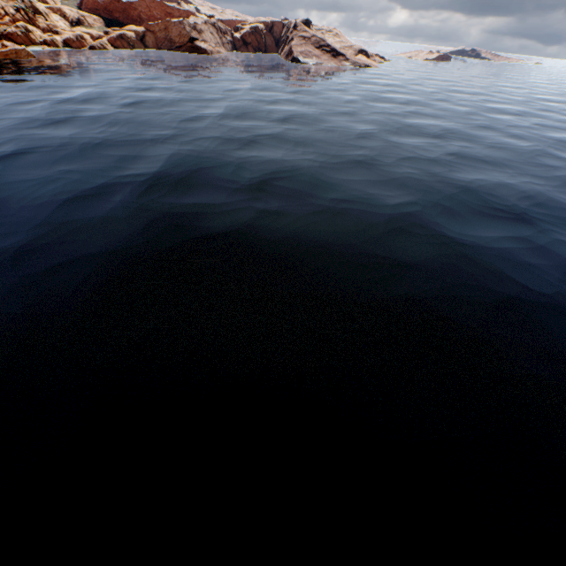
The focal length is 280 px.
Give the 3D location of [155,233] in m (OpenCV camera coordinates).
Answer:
(-7.10, -2.73, 15.72)

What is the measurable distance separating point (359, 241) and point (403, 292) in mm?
4333

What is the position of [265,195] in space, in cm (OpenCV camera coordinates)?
(-123, -629, 2023)

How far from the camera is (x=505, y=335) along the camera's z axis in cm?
1202

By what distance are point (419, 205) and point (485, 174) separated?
37.7ft

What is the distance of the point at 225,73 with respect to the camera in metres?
61.9

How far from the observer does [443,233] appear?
17859mm

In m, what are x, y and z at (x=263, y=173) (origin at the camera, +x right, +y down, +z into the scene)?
(-1.61, -8.82, 22.86)

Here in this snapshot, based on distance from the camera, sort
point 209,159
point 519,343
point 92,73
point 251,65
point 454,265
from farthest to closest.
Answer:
point 251,65, point 92,73, point 209,159, point 454,265, point 519,343

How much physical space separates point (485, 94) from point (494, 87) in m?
16.1

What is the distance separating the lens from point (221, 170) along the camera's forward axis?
2291 cm

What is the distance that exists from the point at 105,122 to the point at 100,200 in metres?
18.5

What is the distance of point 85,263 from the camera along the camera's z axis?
532 inches

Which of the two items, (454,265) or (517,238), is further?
(517,238)

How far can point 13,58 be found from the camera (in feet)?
187

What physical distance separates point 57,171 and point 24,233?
859 cm

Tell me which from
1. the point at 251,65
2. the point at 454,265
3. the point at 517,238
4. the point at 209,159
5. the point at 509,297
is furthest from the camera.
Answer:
the point at 251,65

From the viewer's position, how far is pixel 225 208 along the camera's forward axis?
18438 mm

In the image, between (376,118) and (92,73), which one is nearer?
(376,118)

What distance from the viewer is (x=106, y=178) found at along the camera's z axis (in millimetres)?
20422

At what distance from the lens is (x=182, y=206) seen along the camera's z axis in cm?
1820

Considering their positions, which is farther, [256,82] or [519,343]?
[256,82]

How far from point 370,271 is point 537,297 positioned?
26.7ft
